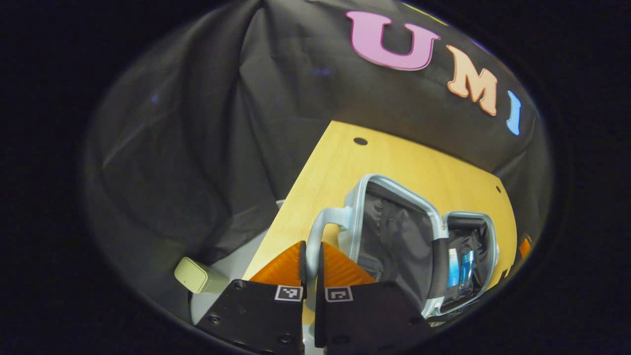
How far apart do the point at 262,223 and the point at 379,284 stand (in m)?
0.885

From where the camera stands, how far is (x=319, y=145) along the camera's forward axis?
0.501 m

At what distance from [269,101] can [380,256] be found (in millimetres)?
692

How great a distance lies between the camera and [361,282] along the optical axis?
0.074m

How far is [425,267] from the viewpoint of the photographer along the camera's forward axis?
195mm

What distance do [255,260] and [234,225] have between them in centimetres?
61.4

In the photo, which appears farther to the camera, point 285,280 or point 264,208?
point 264,208

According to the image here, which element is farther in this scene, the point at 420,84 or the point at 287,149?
the point at 287,149

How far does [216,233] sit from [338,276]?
796 millimetres

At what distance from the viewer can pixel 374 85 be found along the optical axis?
43.7cm

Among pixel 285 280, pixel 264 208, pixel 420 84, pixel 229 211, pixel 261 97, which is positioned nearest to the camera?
pixel 285 280

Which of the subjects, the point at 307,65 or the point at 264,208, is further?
the point at 264,208

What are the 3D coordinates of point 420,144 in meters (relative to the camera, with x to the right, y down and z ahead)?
(0.462, -0.184, 0.569)

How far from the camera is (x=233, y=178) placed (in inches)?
25.39

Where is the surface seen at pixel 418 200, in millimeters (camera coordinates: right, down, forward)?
(198, 43, 254)

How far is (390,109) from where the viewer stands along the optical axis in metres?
0.496

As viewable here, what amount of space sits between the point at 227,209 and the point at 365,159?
26.06 inches

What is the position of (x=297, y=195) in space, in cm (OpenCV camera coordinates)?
(-4.2, 3.8, 35.4)

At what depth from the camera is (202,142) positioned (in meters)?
0.435

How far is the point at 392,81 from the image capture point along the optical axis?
1.301ft

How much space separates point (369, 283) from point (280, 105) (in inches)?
27.29

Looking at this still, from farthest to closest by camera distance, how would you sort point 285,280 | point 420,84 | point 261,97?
point 261,97 → point 420,84 → point 285,280

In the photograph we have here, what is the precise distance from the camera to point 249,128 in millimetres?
608
